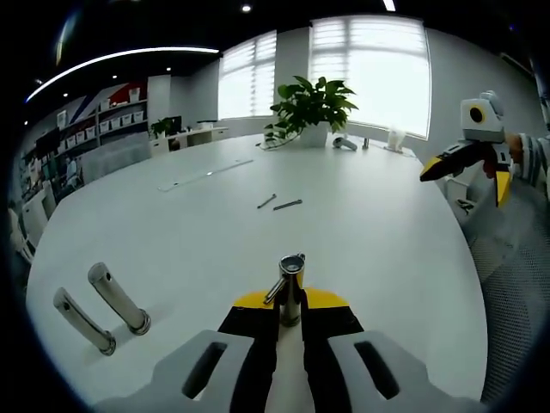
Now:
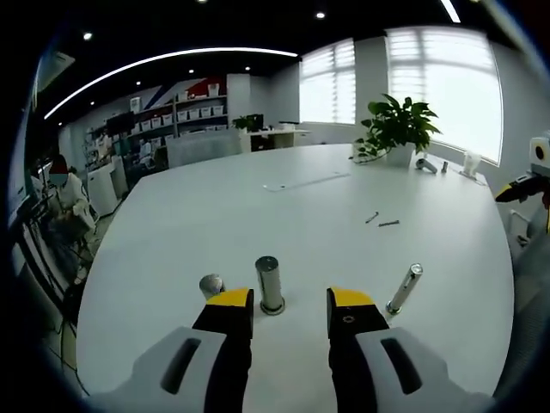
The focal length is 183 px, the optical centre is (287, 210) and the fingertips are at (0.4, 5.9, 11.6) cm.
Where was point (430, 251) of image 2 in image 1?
[349, 229]
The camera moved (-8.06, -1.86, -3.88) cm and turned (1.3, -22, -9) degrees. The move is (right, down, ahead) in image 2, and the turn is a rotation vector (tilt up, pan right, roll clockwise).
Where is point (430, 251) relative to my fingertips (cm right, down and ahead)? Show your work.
In image 1: (349, 229)
Lens distortion: too large to triangulate
Estimated depth ≈ 22.6 cm
Right of the camera ≈ 23.7 cm
Down from the camera ≈ 6.8 cm
From the fingertips = (right, down, depth) - fingertips = (23.7, 6.8, 22.6) - (0.4, 5.9, 11.6) = (23.3, 0.9, 11.0) cm
Between the fingers? no
